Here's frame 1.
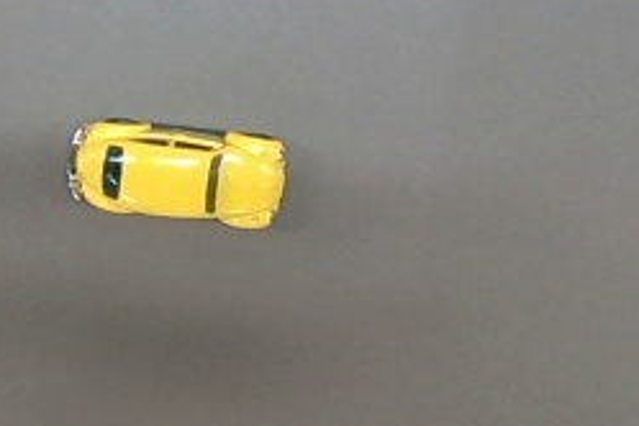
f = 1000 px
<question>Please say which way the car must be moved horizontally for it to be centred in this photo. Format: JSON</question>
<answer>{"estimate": "right"}</answer>
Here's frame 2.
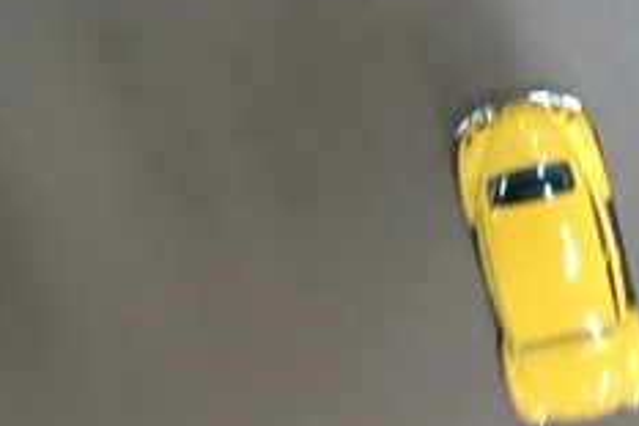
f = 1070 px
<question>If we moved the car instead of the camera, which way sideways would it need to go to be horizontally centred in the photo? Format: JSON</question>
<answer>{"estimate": "left"}</answer>
